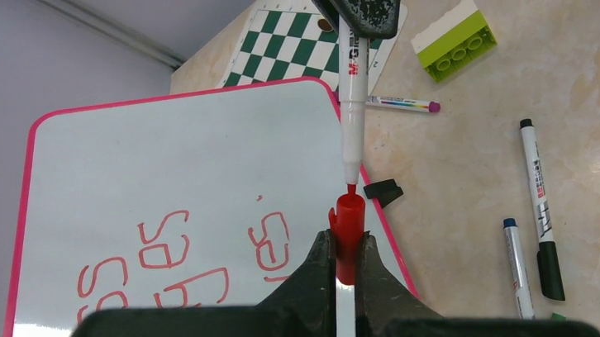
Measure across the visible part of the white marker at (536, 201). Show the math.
True span ≈ 13.9 cm
Edge pixels: (522, 120), (554, 299)
Span in pixels = √((554 − 522)² + (299 − 120)²) = 182 px
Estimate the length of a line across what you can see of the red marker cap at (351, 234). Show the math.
True span ≈ 1.1 cm
Edge pixels: (334, 234), (362, 234)
Span in pixels = 362 − 334 = 28 px
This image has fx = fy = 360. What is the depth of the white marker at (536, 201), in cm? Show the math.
Depth = focal length × true span ÷ span in pixels = 360 × 13.9 ÷ 182 = 27.5 cm
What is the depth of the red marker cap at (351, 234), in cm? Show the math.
Depth = focal length × true span ÷ span in pixels = 360 × 1.1 ÷ 28 = 14.1 cm
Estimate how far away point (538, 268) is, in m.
0.265
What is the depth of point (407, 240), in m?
0.338
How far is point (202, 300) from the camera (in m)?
0.278
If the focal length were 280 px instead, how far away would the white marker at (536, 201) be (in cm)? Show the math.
Depth = focal length × true span ÷ span in pixels = 280 × 13.9 ÷ 182 = 21.4 cm
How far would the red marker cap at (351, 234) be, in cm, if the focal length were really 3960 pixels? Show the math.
Depth = focal length × true span ÷ span in pixels = 3960 × 1.1 ÷ 28 = 155.6 cm
